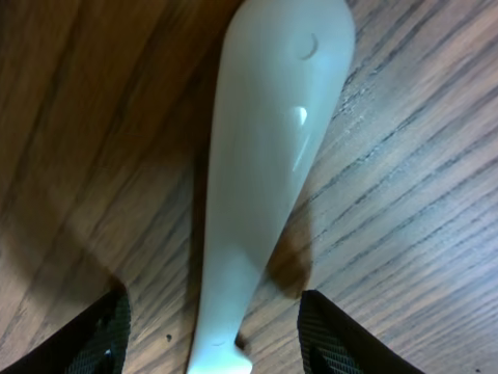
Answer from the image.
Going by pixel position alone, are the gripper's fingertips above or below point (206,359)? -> above
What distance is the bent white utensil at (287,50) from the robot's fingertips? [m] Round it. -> approx. 0.07 m
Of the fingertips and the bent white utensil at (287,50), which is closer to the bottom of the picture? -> the fingertips
